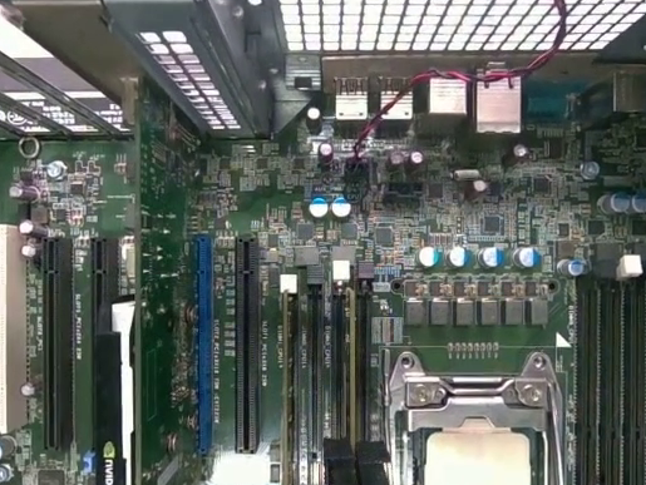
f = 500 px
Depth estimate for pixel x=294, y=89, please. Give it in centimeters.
About 19.8 cm from the camera.
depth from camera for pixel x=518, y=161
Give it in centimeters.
It's 20.8 cm away.
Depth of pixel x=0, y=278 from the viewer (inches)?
7.8 in or so.
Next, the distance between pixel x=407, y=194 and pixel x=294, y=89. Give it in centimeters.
My estimate is 6.3 cm.
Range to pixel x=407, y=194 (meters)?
About 0.214 m from the camera.
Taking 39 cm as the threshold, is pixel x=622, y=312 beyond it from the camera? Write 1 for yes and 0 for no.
0
